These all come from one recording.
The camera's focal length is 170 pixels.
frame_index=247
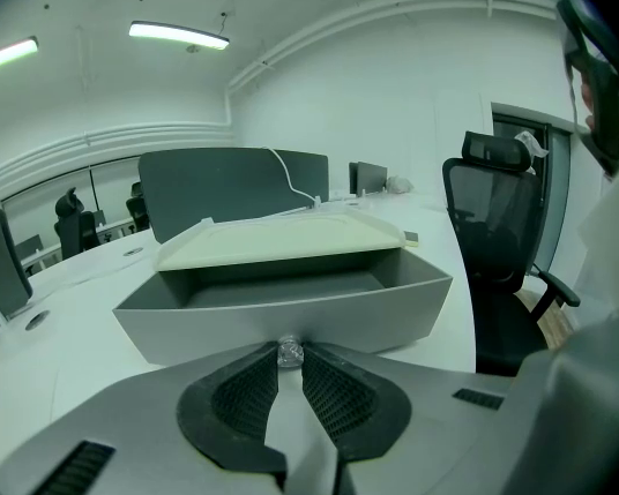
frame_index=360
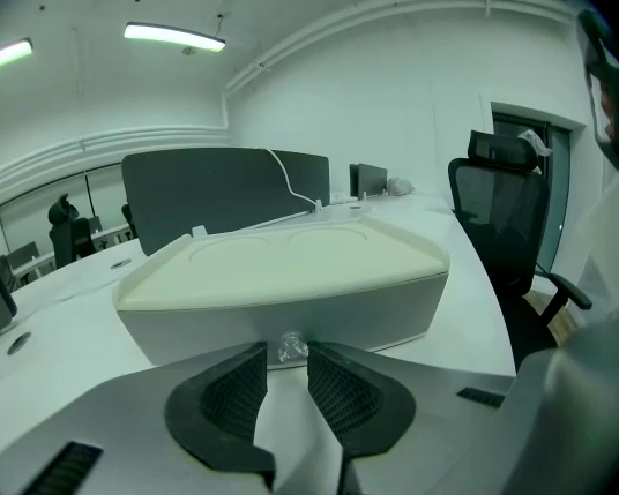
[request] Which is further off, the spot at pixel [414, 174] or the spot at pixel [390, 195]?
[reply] The spot at pixel [414, 174].
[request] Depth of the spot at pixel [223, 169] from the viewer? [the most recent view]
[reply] Approximately 44.4 centimeters.
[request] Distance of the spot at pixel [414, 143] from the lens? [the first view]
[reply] Approximately 182.3 centimeters.
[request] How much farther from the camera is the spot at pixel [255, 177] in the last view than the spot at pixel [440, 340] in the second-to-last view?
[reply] 39.9 centimeters.
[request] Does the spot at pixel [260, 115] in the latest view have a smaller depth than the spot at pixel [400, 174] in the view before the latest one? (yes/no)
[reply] No.
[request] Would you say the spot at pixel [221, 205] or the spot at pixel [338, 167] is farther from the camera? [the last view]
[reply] The spot at pixel [338, 167].
